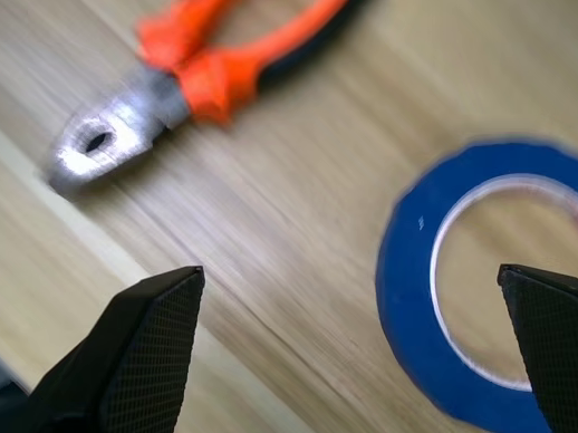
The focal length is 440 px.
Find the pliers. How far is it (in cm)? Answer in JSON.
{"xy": [188, 77], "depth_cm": 15.7}
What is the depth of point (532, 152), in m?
0.187
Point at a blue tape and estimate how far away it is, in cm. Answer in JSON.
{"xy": [481, 397], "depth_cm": 16.4}
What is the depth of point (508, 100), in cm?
19.1
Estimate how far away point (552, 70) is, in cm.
19.9
